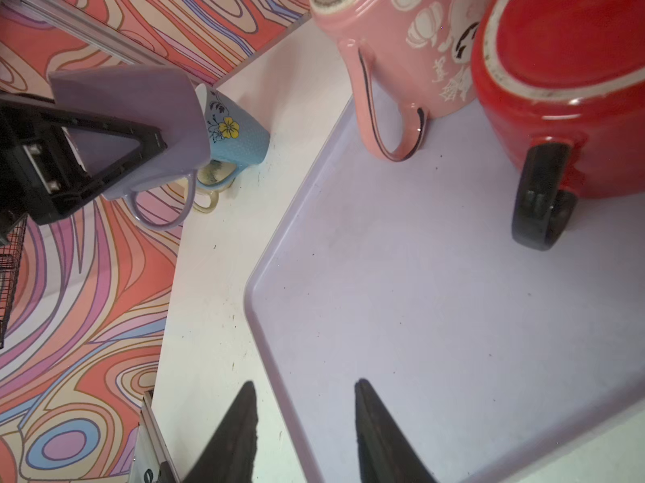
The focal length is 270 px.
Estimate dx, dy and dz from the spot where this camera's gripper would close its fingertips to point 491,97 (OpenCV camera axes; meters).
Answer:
(0.079, -0.107, 0.025)

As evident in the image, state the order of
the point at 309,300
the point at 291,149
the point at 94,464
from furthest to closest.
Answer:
the point at 94,464, the point at 291,149, the point at 309,300

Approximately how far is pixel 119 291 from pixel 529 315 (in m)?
0.73

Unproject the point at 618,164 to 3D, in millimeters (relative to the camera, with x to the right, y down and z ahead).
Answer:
(117, -29, 119)

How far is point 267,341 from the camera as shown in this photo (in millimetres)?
330

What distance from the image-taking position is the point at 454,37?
159 millimetres

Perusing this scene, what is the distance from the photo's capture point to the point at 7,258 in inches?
16.97

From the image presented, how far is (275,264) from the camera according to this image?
0.34 m

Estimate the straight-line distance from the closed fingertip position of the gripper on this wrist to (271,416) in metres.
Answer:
0.26

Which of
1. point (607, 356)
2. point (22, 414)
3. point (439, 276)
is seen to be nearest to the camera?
point (607, 356)

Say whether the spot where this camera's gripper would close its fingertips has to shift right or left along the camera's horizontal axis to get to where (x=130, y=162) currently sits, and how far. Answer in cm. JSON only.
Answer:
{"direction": "left", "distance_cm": 12.2}

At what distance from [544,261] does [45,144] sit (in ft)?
0.96

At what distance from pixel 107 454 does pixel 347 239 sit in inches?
31.03

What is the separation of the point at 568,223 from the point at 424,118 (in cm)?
11.1

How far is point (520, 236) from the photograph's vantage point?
14.2cm

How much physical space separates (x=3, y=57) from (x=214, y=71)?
36.1 centimetres

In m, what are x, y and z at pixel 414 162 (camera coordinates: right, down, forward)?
(0.075, -0.062, 0.231)

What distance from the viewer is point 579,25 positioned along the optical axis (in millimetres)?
102

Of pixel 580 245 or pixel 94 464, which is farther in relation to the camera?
pixel 94 464

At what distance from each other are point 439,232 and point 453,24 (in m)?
0.12

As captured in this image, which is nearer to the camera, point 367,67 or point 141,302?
point 367,67

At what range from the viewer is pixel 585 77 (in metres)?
0.10

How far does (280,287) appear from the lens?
0.33 metres

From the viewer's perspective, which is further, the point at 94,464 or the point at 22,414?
the point at 94,464

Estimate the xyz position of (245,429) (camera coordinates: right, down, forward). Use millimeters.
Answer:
(-21, 48, 72)

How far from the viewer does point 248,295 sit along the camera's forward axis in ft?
1.19

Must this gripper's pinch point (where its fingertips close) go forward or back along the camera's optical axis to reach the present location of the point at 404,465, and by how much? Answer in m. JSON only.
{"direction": "back", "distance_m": 0.033}
